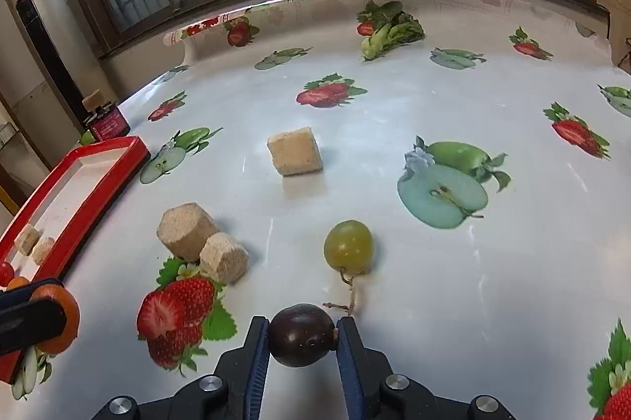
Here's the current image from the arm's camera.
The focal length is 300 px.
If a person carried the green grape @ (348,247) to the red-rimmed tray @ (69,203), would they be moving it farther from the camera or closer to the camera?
farther
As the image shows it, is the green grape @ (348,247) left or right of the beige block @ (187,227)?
right
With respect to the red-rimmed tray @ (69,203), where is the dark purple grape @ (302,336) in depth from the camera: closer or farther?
closer
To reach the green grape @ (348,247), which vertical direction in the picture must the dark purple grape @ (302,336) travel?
up
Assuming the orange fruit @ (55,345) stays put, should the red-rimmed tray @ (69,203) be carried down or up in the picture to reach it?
down
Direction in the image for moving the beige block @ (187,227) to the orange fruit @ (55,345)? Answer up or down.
down
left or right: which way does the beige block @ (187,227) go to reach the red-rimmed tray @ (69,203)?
left
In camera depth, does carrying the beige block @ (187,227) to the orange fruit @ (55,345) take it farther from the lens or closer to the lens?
closer
